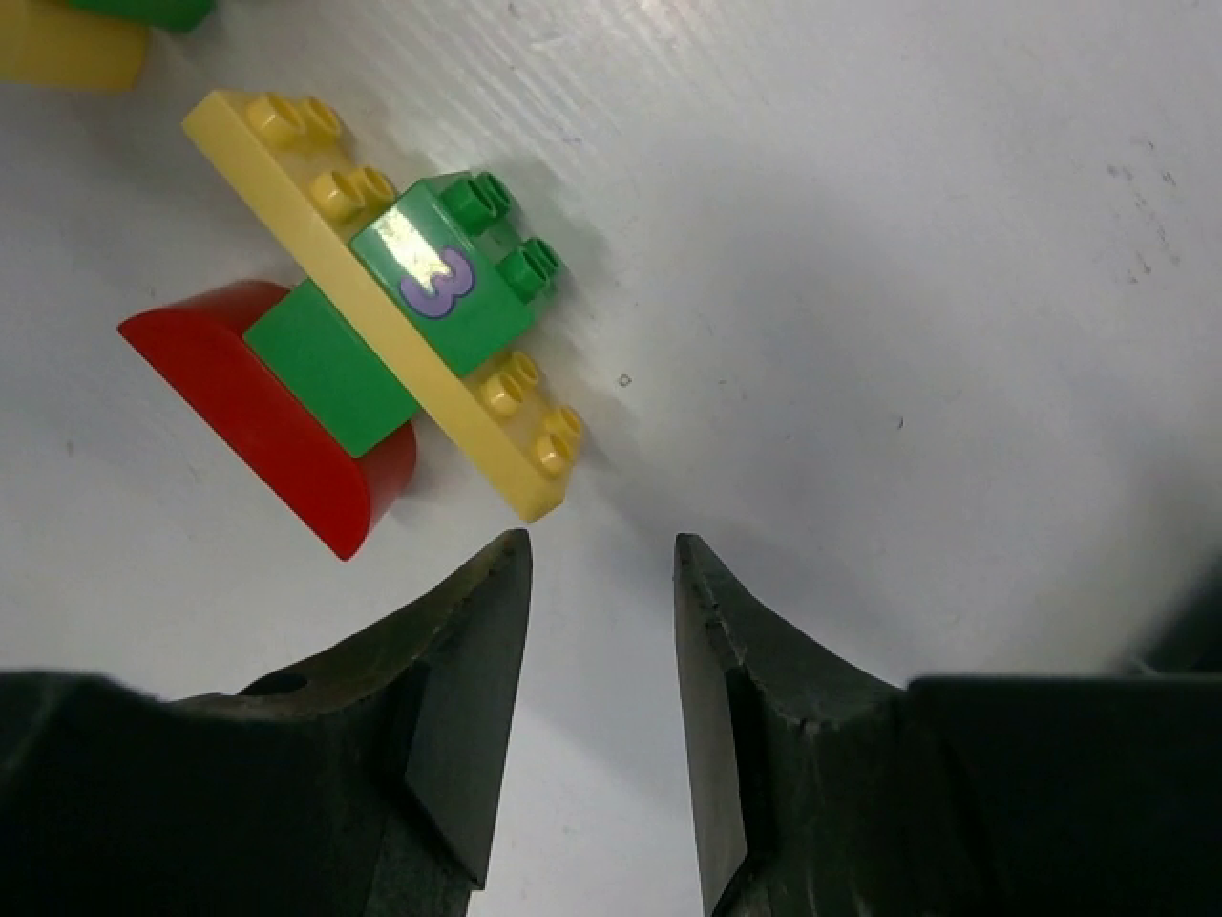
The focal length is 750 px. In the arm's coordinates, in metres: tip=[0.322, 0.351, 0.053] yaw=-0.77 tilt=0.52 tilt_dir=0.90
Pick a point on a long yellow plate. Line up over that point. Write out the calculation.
Long yellow plate: at (526, 436)
Going straight down, the gripper lands at: (614, 478)
Error right in the image ≈ -0.016 m
Error up in the image ≈ 0.019 m
Image right, in the arm's axes = (cos(yaw), sin(yaw)) = (cos(-0.77), sin(-0.77)) = (0.718, -0.696)
Image up, in the arm's axes = (-sin(yaw), cos(yaw)) = (0.696, 0.718)
Move = error right · image right + error up · image up = -0.016 · (0.718, -0.696) + 0.019 · (0.696, 0.718) = (0.002, 0.025) m
Goal = tip + move = (0.322, 0.351) + (0.002, 0.025) = (0.324, 0.376) m
Distance to move = √(0.002² + 0.025²) = 0.025 m
Lined up already (within 0.02 m)? 0.025 ≥ 0.02, so no
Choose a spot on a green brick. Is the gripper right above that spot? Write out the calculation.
Green brick: at (459, 249)
Going straight down, the gripper lands at: (614, 478)
Error right in the image ≈ -0.024 m
Error up in the image ≈ 0.058 m
Image right, in the arm's axes = (cos(yaw), sin(yaw)) = (cos(-0.77), sin(-0.77)) = (0.718, -0.696)
Image up, in the arm's axes = (-sin(yaw), cos(yaw)) = (0.696, 0.718)
Move = error right · image right + error up · image up = -0.024 · (0.718, -0.696) + 0.058 · (0.696, 0.718) = (0.023, 0.058) m
Goal = tip + move = (0.322, 0.351) + (0.023, 0.058) = (0.345, 0.409) m
Distance to move = √(0.023² + 0.058²) = 0.062 m
Lined up (within 0.02 m)? 0.062 ≥ 0.02, so no
